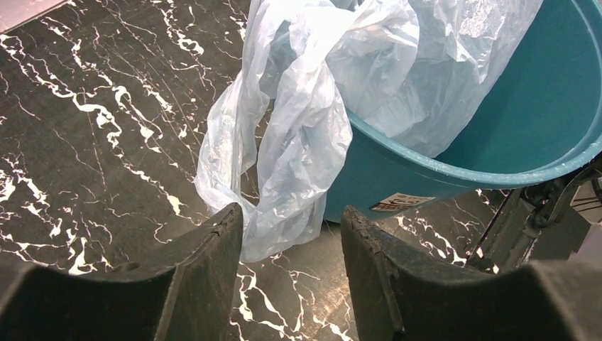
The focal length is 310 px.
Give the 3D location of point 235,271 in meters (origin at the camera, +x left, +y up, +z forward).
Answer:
(0.023, -0.038, 0.118)

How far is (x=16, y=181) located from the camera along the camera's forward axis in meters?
0.372

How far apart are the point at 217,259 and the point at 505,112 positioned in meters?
0.290

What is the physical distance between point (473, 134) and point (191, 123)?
13.87 inches

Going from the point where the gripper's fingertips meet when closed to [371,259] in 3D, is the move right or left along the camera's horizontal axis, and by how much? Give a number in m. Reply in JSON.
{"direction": "right", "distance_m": 0.024}

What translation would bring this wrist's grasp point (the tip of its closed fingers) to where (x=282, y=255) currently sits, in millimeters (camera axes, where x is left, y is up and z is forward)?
(15, -88, 246)

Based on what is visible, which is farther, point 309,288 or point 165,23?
point 165,23

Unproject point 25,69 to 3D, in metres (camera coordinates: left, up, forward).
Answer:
(0.375, 0.144, 0.422)

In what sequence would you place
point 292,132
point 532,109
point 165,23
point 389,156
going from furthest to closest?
point 165,23 > point 532,109 > point 389,156 > point 292,132

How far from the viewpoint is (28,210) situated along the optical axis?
0.364 metres

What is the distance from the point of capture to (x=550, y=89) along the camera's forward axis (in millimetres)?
240

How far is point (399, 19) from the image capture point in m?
0.149

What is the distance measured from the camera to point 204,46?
0.482 metres

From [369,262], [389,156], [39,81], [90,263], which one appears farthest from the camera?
[39,81]

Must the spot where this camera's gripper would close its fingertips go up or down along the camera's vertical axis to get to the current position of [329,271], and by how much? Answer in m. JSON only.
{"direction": "down", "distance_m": 0.109}

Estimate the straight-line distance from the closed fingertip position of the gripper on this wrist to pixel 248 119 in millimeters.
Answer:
55

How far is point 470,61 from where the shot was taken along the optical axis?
0.183 meters

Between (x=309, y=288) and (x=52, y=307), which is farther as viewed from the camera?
(x=309, y=288)

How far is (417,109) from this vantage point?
0.200 metres

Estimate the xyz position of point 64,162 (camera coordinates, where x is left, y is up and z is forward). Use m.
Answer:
(0.297, 0.014, 0.389)

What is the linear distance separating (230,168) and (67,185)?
1.093 ft

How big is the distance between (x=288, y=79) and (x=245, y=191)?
1.004 ft

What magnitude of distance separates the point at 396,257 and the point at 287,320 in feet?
1.085

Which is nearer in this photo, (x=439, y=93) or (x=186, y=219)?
(x=439, y=93)

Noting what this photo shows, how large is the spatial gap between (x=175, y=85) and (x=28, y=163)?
21.0cm

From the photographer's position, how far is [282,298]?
0.378 m

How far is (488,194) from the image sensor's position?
1.565 ft
